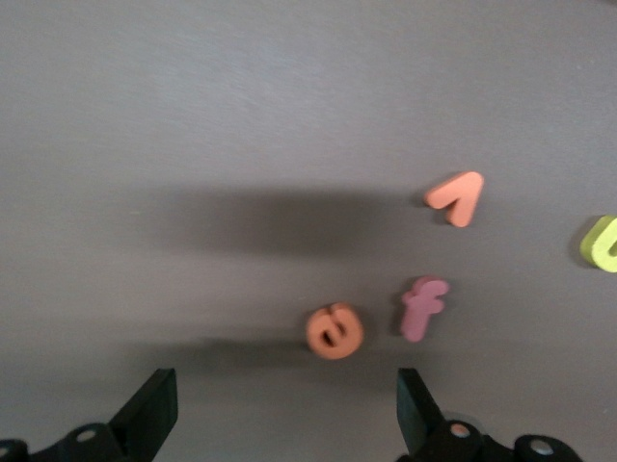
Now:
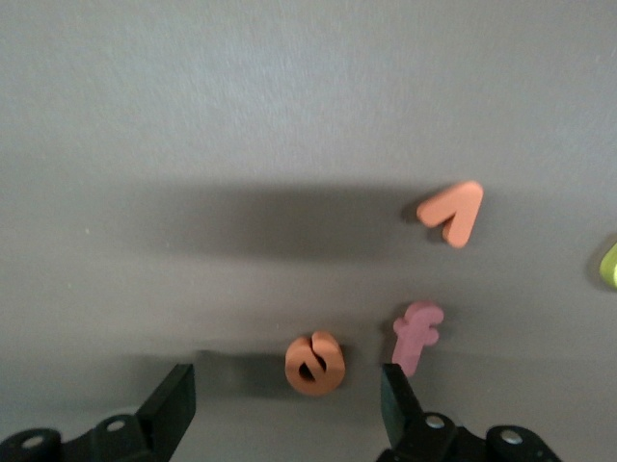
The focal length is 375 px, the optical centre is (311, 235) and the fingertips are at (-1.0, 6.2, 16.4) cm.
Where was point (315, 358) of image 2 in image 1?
[335, 326]
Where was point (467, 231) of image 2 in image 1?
[468, 214]
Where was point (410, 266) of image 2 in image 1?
[418, 244]
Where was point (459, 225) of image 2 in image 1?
[461, 209]
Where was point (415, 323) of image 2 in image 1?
[422, 295]
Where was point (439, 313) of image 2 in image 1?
[444, 285]
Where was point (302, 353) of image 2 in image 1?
[322, 323]
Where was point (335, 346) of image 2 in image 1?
[351, 316]
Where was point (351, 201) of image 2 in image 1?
[367, 188]
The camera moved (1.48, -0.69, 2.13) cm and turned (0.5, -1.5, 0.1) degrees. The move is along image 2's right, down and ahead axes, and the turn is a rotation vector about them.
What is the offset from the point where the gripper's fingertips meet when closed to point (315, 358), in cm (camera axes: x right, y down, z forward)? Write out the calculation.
Same point in image 1: (335, 326)
Lens distortion: small
With the camera's turn undone = (335, 326) rotated by (-0.5, 1.5, -0.1) degrees = (345, 330)
Shift in x = 345 − 315 = 30 px
Pixels from centre = 345 − 311 = 34 px
Depth = (focal length × move right − pixels from centre × move ahead) ÷ shift = (375 × 1.48 − 34 × 2.13) ÷ 30 = (555 − 72.42) ÷ 30 = 482.58 ÷ 30 = 16.1 cm
Right of the camera = (x − centre x) × depth ÷ focal length = (315 − 311) × 16.1 ÷ 375 = 0.2 cm
Down from the camera = (y − centre y) × depth ÷ focal length = (358 − 235) × 16.1 ÷ 375 = 5.3 cm
Offset = (right, down, depth) − fingertips = (0.2, 5.3, 16.1) − (-1.0, 6.2, 16.4) = (1.2, -0.9, -0.3) cm
If I closed now, would that point be between the fingertips? yes
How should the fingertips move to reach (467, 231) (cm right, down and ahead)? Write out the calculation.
Same point in image 1: (468, 214)
Lens distortion: small
With the camera's turn undone = (468, 214) rotated by (-0.5, 1.5, -0.1) degrees = (480, 217)
Shift in y = 217 − 231 = -14 px
Pixels from centre = 217 − 235 = -18 px
Depth = (focal length × move down − pixels from centre × move ahead) ÷ shift = (375 × (-0.69) − (-18) × 2.13) ÷ (-14) = (-258.75 − (-38.34)) ÷ (-14) = -220.41 ÷ (-14) = 15.7 cm
Right of the camera = (x − centre x) × depth ÷ focal length = (467 − 311) × 15.7 ÷ 375 = 6.5 cm
Down from the camera = (y − centre y) × depth ÷ focal length = (231 − 235) × 15.7 ÷ 375 = -0.2 cm
Offset = (right, down, depth) − fingertips = (6.5, -0.2, 15.7) − (-1.0, 6.2, 16.4) = (7.5, -6.4, -0.7) cm
If I closed now, would that point be between the fingertips? no
